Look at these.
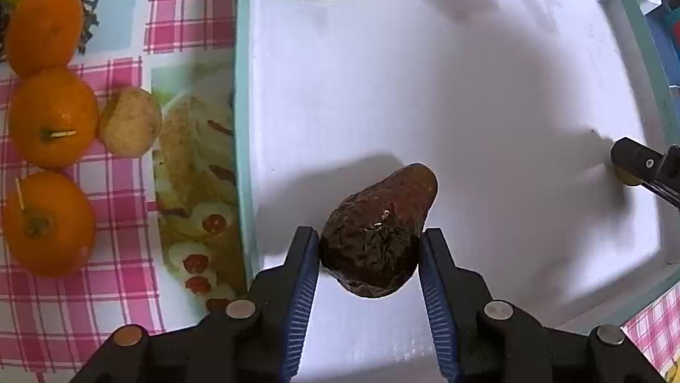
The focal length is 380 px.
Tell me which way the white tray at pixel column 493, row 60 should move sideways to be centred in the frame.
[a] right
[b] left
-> [b] left
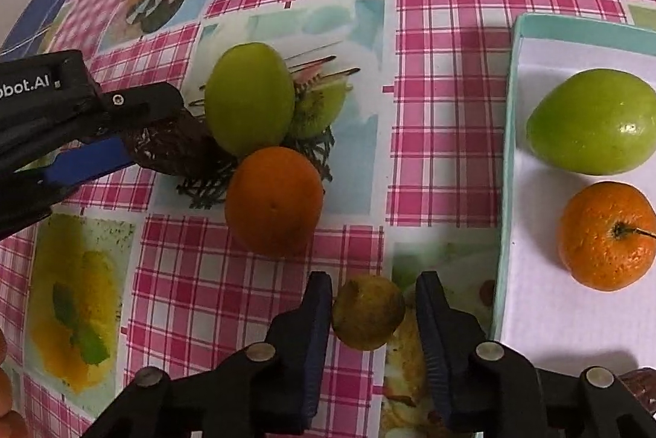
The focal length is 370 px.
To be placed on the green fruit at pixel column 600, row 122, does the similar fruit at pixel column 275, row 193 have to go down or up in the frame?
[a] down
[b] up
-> [b] up
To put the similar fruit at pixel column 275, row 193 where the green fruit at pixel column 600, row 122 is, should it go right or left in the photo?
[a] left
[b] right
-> [b] right
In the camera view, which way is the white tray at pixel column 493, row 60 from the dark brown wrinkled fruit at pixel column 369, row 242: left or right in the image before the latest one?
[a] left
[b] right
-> [b] right
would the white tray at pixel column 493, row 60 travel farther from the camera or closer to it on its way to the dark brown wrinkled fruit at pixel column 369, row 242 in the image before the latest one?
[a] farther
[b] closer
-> [b] closer
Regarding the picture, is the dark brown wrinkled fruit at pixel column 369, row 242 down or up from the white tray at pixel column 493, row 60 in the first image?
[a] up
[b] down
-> [b] down
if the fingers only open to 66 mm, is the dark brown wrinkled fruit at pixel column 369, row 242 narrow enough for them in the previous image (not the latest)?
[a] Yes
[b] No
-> [a] Yes
